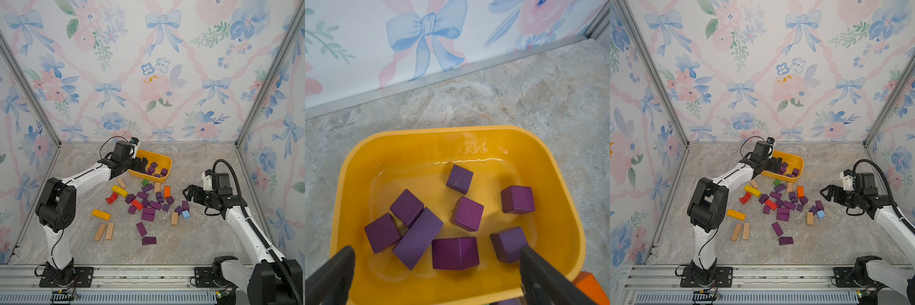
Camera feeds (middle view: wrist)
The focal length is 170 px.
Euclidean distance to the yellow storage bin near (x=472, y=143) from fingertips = 0.158m.
